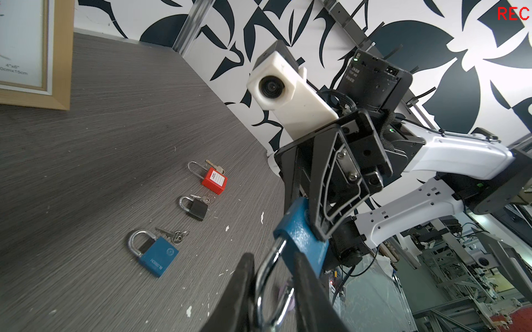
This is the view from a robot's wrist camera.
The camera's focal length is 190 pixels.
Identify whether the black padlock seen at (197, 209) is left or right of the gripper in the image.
left

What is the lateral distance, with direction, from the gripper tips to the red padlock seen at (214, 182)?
117 mm left

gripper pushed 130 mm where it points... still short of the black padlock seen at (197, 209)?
yes

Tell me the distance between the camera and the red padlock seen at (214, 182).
390 mm

